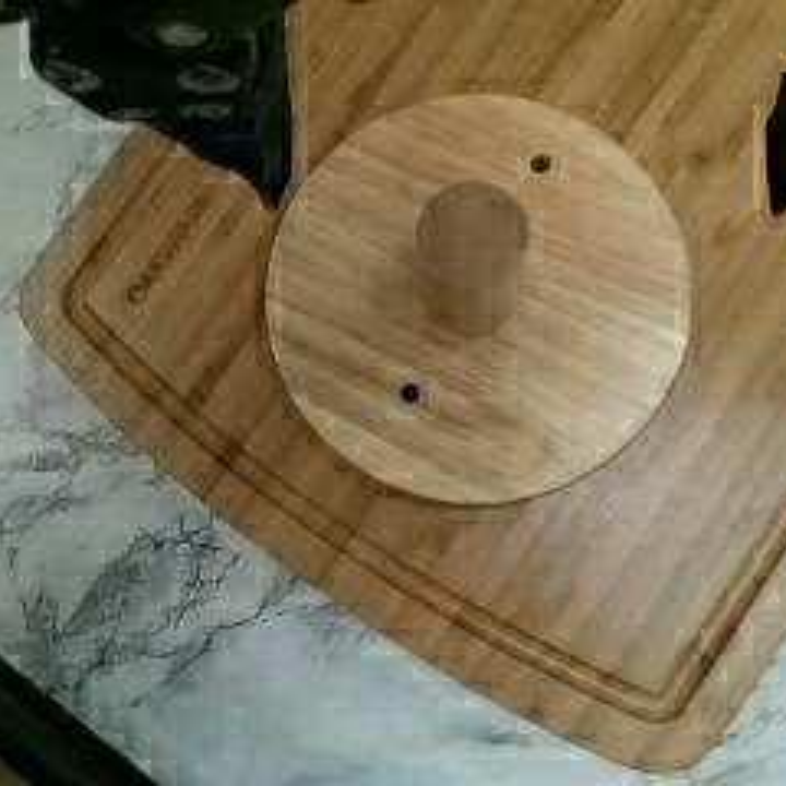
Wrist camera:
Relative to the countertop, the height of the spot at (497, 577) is 1.9 cm.
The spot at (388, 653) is 0.0 cm above the countertop.
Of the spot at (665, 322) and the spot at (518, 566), the spot at (518, 566) is lower.
